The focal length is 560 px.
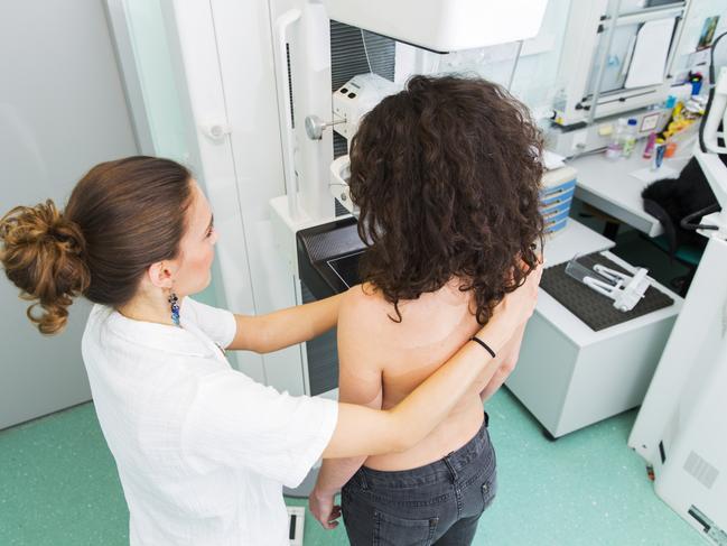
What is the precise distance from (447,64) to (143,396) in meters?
1.66

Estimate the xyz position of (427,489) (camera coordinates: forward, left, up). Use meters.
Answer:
(1.05, -0.12, -0.41)

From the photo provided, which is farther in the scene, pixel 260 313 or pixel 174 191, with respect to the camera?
pixel 260 313

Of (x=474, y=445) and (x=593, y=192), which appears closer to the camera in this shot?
(x=474, y=445)

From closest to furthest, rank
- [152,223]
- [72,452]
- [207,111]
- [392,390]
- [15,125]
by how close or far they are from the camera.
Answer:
[152,223], [392,390], [207,111], [15,125], [72,452]

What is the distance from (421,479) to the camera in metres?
1.05

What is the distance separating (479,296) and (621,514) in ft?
4.64

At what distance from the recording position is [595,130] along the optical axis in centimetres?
244

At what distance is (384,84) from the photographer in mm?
1325

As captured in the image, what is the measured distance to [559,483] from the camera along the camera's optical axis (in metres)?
1.98

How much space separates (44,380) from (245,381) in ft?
5.60

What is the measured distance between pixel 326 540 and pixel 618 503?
999 millimetres

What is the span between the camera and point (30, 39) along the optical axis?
1552mm

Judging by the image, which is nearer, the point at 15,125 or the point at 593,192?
the point at 15,125

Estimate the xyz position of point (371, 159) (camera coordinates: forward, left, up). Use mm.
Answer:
(786, -11, 159)

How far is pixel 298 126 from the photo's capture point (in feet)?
4.72

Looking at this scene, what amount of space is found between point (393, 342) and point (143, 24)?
122 cm

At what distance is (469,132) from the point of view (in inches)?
29.1

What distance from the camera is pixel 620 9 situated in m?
2.17

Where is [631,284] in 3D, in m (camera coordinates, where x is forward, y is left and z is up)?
(1.94, -0.92, -0.04)

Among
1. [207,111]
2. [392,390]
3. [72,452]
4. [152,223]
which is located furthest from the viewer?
[72,452]

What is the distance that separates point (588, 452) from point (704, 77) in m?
1.97

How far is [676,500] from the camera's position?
1877 millimetres
